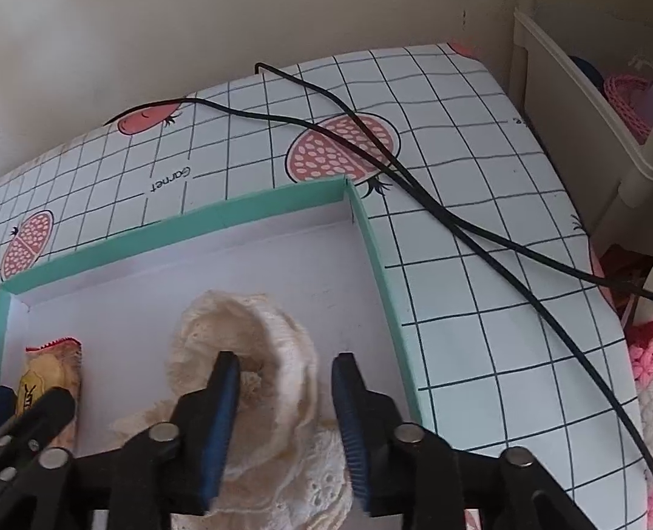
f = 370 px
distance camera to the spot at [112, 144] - 26.6 cm
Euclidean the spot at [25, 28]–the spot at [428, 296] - 42.9 cm
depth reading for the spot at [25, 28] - 22.3 cm
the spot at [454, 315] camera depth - 15.9 cm
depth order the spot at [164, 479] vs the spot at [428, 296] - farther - The spot at [428, 296]
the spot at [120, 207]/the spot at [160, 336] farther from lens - The spot at [120, 207]
